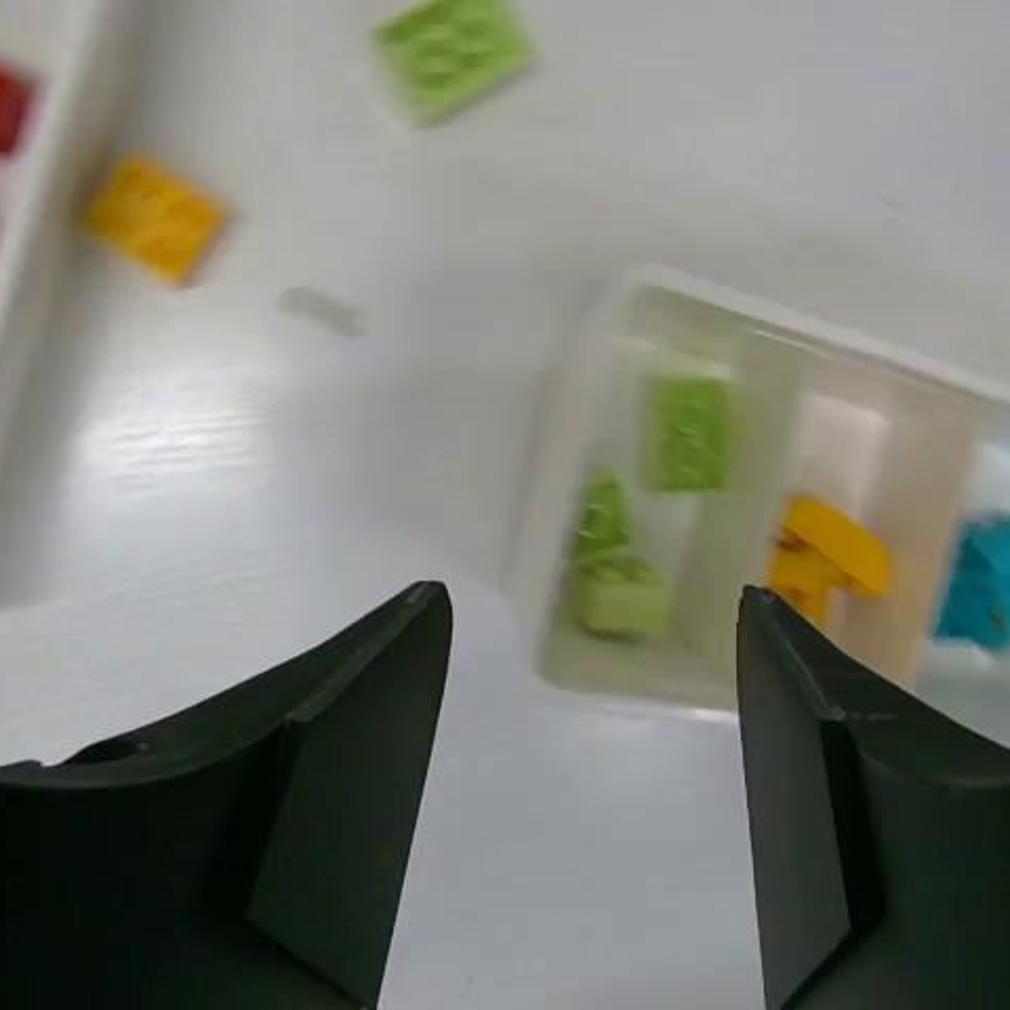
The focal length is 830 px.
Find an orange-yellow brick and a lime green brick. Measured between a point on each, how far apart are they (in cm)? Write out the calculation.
Orange-yellow brick: pixel (156, 217), depth ≈ 27.2 cm
Lime green brick: pixel (449, 51), depth ≈ 29.2 cm
Difference across the image ≈ 11.4 cm
Depth difference = 29.2 − 27.2 = 2.0 cm
Total distance = √(difference across the image² + depth difference²) = √(11.4² + 2.0²) = 11.6 cm
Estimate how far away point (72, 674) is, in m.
0.300
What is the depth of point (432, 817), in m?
0.354
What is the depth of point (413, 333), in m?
0.322
